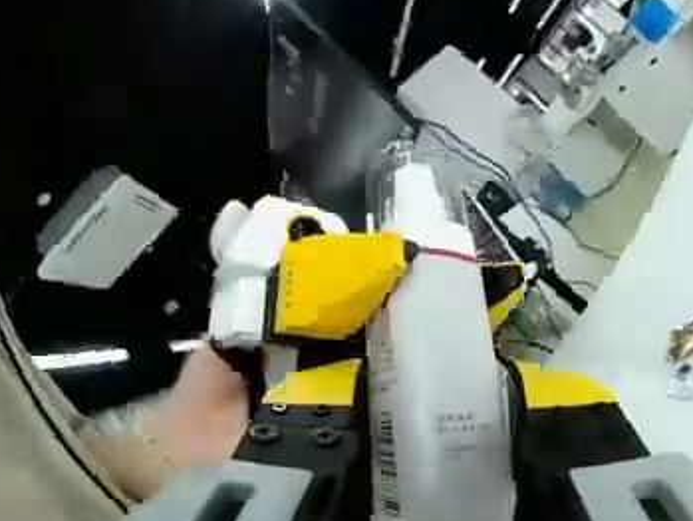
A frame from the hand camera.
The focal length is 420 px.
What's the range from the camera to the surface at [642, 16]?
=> Approximately 6.0 ft.
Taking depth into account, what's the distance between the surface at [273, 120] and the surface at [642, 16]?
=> Roughly 8.3 ft.
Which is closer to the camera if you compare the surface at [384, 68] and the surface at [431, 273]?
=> The surface at [431, 273].
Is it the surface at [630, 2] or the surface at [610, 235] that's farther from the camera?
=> The surface at [630, 2], I'd say.
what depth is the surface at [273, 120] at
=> Estimated at 3.1 ft.
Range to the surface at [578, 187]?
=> 11.1 ft from the camera.
